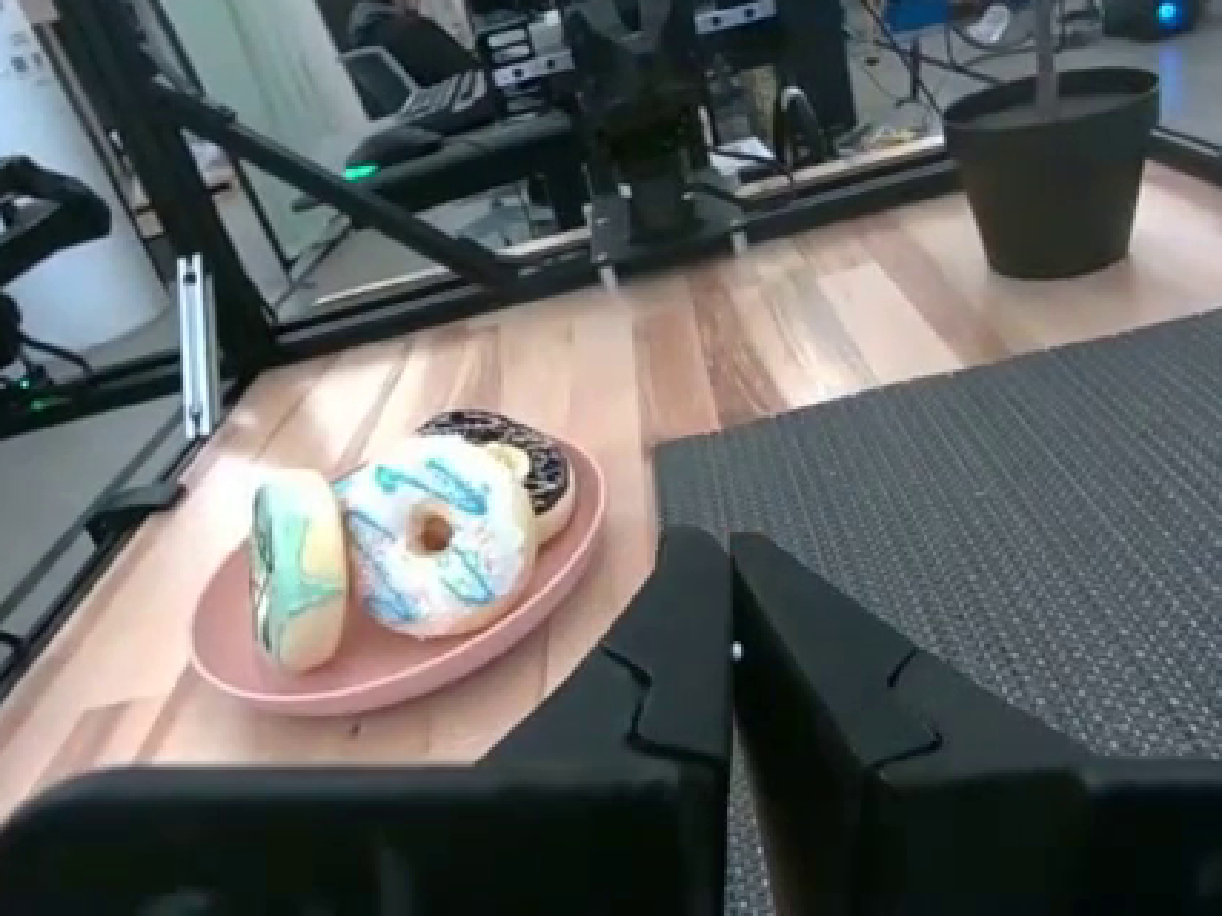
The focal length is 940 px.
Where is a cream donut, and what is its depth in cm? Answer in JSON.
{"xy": [439, 505], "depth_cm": 37.1}
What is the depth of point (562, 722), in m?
0.064
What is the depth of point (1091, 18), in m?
3.798
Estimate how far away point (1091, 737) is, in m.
0.269
